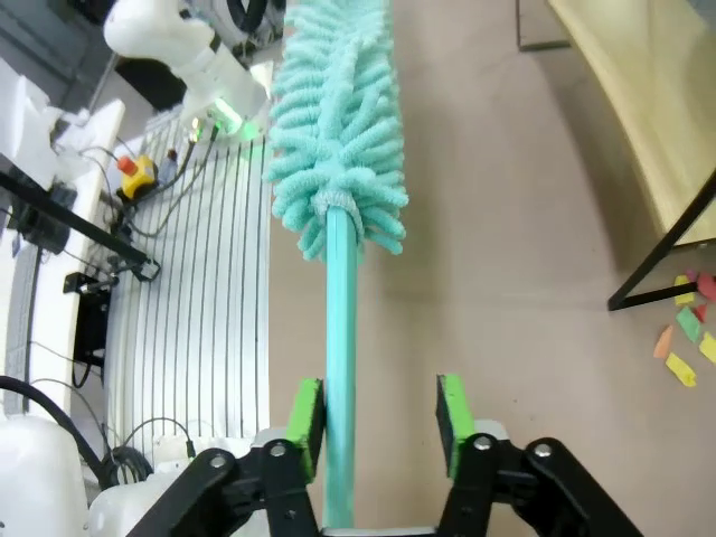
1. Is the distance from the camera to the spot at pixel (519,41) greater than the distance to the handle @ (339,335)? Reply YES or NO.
YES
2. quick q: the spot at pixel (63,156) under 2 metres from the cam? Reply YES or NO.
YES
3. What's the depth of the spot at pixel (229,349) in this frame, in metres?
0.661 metres
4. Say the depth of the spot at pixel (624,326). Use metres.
0.358 metres
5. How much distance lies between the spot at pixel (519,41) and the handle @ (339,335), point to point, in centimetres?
57.7 centimetres
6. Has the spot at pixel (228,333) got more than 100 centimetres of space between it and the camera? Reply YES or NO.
NO
